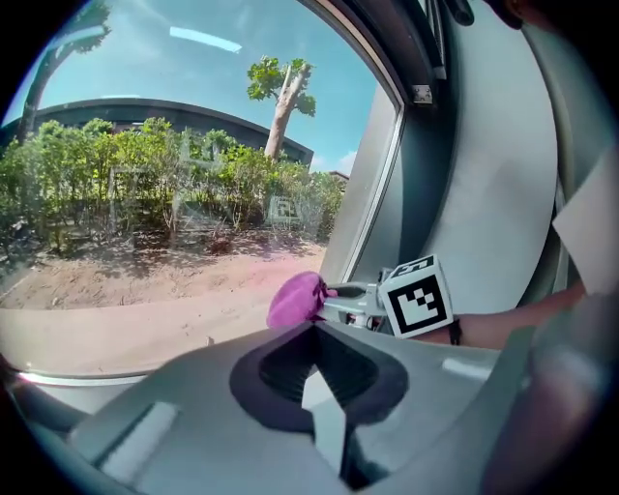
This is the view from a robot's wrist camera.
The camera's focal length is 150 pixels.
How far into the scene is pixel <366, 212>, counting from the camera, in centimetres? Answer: 31.0 centimetres
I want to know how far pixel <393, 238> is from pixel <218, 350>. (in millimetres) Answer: 312 millimetres
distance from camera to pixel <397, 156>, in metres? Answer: 0.246 metres
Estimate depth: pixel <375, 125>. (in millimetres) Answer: 302 millimetres
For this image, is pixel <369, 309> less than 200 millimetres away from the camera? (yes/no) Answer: Yes
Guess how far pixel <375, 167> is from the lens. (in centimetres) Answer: 30.2 centimetres
